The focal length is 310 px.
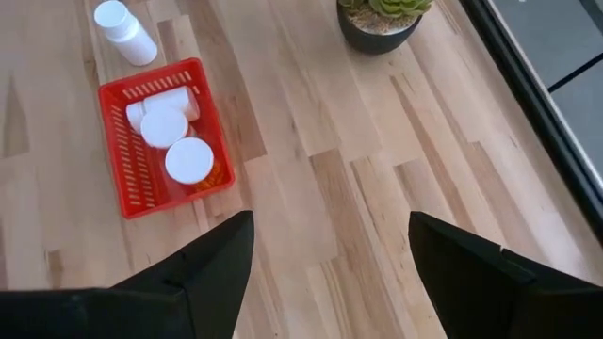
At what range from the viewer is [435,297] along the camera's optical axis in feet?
0.291

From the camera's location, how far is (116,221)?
34.5cm

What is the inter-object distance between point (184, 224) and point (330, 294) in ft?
0.588

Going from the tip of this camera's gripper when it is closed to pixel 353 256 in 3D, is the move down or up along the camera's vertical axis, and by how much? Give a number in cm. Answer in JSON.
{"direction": "down", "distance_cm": 7.6}

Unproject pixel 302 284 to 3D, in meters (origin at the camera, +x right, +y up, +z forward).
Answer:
(-0.003, -0.123, 0.329)

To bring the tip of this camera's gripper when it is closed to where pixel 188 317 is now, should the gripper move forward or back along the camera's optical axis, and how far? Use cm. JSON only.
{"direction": "back", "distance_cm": 5.0}

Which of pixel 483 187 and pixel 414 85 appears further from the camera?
pixel 414 85

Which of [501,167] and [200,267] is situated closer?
[200,267]

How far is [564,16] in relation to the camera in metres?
1.450

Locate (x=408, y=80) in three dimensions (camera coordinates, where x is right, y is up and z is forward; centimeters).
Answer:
(13.1, 11.5, 39.0)

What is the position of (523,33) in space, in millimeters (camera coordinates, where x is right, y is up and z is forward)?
(1020, 644, 1423)

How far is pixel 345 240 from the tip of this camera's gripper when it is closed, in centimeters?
24.1

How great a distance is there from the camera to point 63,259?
33.6cm

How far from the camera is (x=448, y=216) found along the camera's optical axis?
34.7cm

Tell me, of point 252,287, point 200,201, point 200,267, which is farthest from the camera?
point 200,201

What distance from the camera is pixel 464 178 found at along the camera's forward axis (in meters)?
0.358

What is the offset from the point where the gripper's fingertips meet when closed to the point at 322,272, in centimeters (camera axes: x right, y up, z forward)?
(0.8, -9.3, 22.3)

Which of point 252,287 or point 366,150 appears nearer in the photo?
point 252,287

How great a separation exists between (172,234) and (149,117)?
0.428 ft

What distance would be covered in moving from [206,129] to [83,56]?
0.210 m

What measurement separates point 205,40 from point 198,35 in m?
0.014

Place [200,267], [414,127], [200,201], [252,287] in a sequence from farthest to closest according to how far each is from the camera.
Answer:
[414,127], [200,201], [252,287], [200,267]

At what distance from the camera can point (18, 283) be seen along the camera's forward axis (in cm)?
33.0

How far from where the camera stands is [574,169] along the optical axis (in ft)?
1.134

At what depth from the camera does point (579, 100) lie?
4.299 ft

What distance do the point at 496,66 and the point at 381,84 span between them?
0.506 ft
